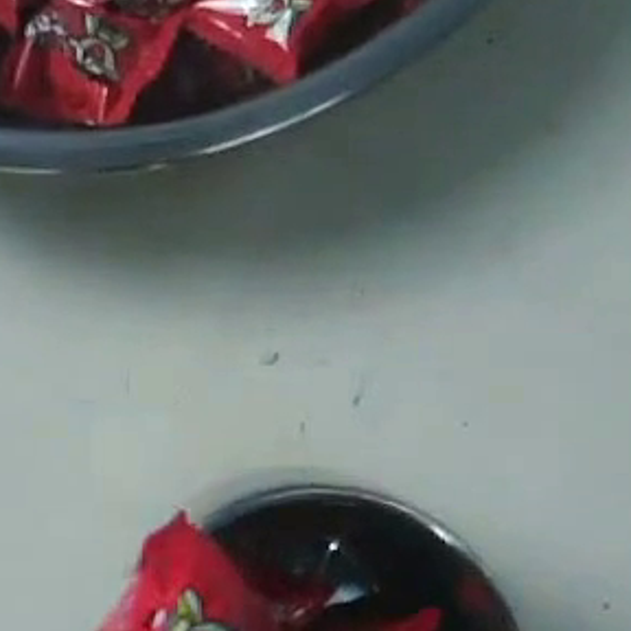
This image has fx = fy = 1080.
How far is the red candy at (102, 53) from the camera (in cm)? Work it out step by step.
Real size ~ 2.9 cm
Edge pixels: (27, 29), (158, 72)
Apparent size = sqrt((158 - 27)**2 + (72 - 29)**2) = 138 px
Depth = focal length * real size / apparent size = 1080 * 2.9 / 138 = 22.7 cm
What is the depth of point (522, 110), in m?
0.247
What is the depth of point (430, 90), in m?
0.249
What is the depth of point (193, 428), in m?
0.249
